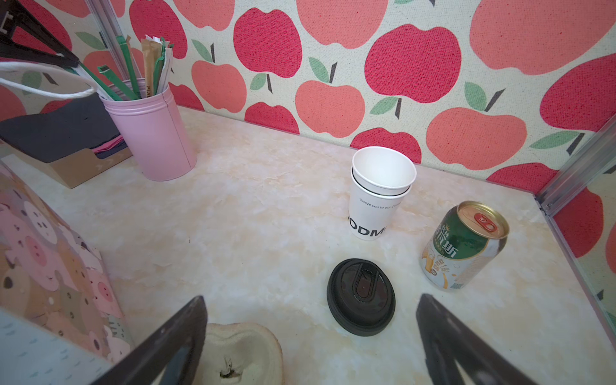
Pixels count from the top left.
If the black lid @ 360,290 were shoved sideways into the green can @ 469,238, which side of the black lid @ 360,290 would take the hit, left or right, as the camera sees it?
right
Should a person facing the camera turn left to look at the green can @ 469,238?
yes
